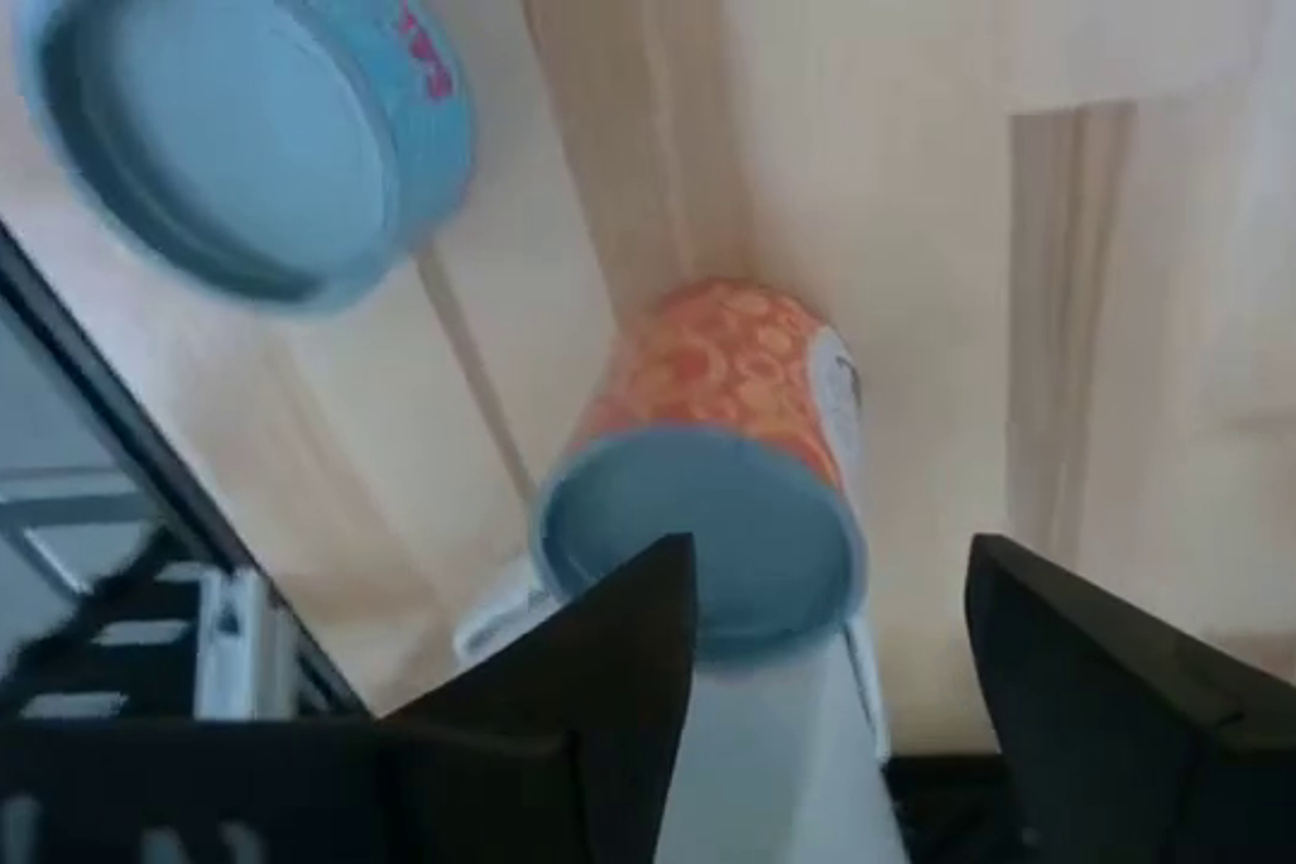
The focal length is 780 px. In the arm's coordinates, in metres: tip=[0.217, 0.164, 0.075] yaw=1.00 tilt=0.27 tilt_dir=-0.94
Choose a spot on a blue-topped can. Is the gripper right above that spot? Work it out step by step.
Blue-topped can: at (238, 133)
Spot straight below the gripper: (848, 305)
Offset right in the image ≈ -0.115 m
Offset up in the image ≈ 0.042 m
Image right, in the arm's axes = (cos(yaw), sin(yaw)) = (cos(1.00), sin(1.00)) = (0.540, 0.841)
Image up, in the arm's axes = (-sin(yaw), cos(yaw)) = (-0.841, 0.540)
Move = offset right × image right + offset up × image up = -0.115 × (0.540, 0.841) + 0.042 × (-0.841, 0.540) = (-0.097, -0.074) m
Goal = tip + move = (0.217, 0.164) + (-0.097, -0.074) = (0.120, 0.090) m
Length of the move = √((-0.097)² + (-0.074)²) = 0.122 m
Lined up (within 0.02 m)? 0.122 ≥ 0.02, so no
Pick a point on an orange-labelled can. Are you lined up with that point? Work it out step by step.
Orange-labelled can: at (716, 481)
Spot straight below the gripper: (848, 305)
Offset right in the image ≈ -0.022 m
Offset up in the image ≈ -0.010 m
Image right, in the arm's axes = (cos(yaw), sin(yaw)) = (cos(1.00), sin(1.00)) = (0.540, 0.841)
Image up, in the arm's axes = (-sin(yaw), cos(yaw)) = (-0.841, 0.540)
Move = offset right × image right + offset up × image up = -0.022 × (0.540, 0.841) + (-0.010) × (-0.841, 0.540) = (-0.003, -0.024) m
Goal = tip + move = (0.217, 0.164) + (-0.003, -0.024) = (0.214, 0.140) m
Length of the move = √((-0.003)² + (-0.024)²) = 0.024 m
Lined up (within 0.02 m)? 0.024 ≥ 0.02, so no
